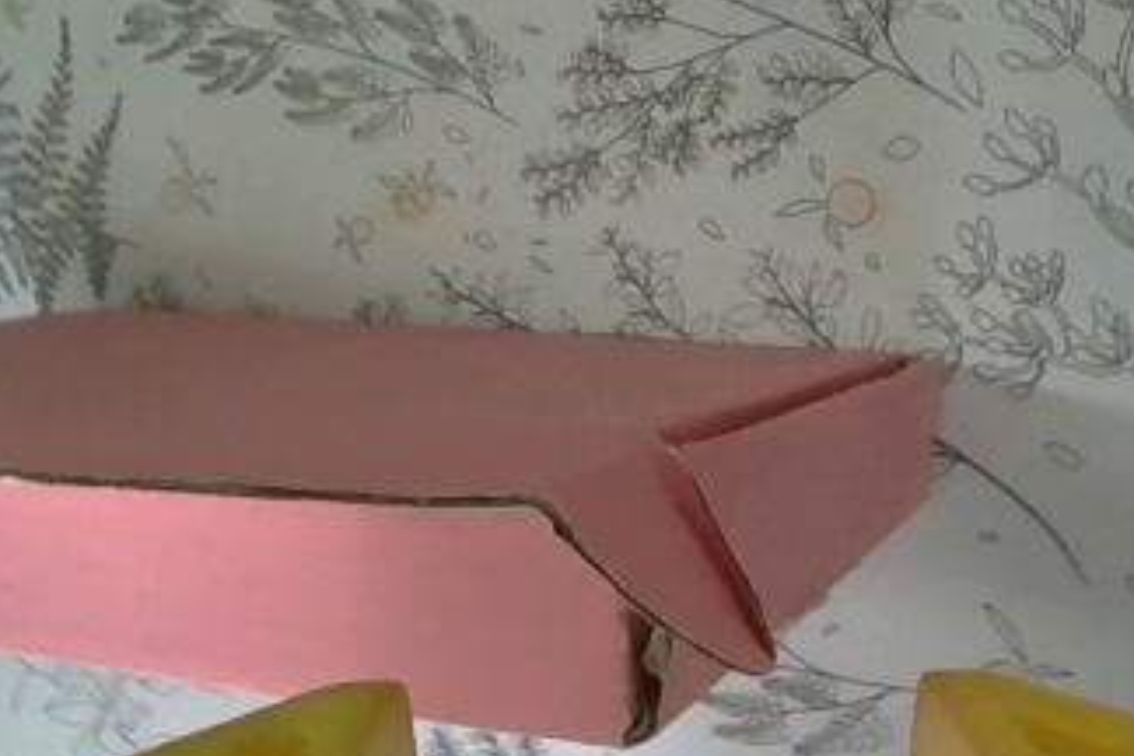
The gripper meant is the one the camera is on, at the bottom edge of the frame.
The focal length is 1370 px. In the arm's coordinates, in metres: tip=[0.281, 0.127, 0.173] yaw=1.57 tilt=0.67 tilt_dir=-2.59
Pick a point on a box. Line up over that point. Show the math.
Box: pixel (547, 533)
Spot straight below the gripper: (1010, 514)
Error right in the picture ≈ -0.022 m
Error up in the picture ≈ 0.010 m
Picture right, in the arm's axes = (cos(yaw), sin(yaw)) = (cos(1.57), sin(1.57)) = (0.001, 1.000)
Picture up, in the arm's axes = (-sin(yaw), cos(yaw)) = (-1.000, 0.001)
Move = error right * picture right + error up * picture up = -0.022 * (0.001, 1.000) + 0.010 * (-1.000, 0.001) = (-0.010, -0.022) m
Goal = tip + move = (0.281, 0.127) + (-0.010, -0.022) = (0.271, 0.105) m
Length of the move = sqrt((-0.010)^2 + (-0.022)^2) = 0.024 m
Lined up to begin with (within 0.02 m)? 0.024 >= 0.02, so no
